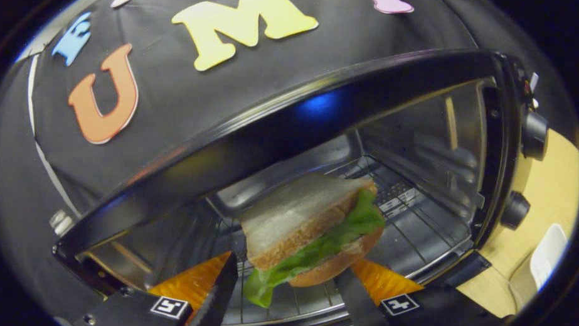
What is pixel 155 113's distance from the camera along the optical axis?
407 mm

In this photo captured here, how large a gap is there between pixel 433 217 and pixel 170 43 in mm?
654

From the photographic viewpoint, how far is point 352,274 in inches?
3.84

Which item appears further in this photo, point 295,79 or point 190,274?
point 295,79

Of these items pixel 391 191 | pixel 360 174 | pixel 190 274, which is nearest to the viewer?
pixel 190 274

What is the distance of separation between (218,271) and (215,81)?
1.509 ft

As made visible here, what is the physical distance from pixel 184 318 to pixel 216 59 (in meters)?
0.528

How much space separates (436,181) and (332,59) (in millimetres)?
428

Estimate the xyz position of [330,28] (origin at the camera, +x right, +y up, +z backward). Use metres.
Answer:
(0.116, 0.401, -0.405)

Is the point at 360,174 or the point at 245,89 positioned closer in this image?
the point at 360,174

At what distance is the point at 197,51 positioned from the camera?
395 mm

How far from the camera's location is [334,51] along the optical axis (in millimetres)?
428

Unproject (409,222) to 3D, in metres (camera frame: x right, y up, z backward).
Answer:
(0.120, -0.063, -0.165)

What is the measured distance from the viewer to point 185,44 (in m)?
0.383

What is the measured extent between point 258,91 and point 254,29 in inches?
7.80

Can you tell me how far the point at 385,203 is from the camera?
18.3 centimetres

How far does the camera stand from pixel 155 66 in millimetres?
381

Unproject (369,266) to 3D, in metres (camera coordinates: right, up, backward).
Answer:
(0.052, -0.072, -0.103)

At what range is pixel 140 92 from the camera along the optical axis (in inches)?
15.27

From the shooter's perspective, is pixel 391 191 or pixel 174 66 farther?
pixel 174 66

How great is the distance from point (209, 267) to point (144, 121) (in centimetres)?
47.7

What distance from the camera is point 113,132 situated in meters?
0.386

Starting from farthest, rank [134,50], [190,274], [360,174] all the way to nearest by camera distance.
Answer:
[134,50] → [360,174] → [190,274]
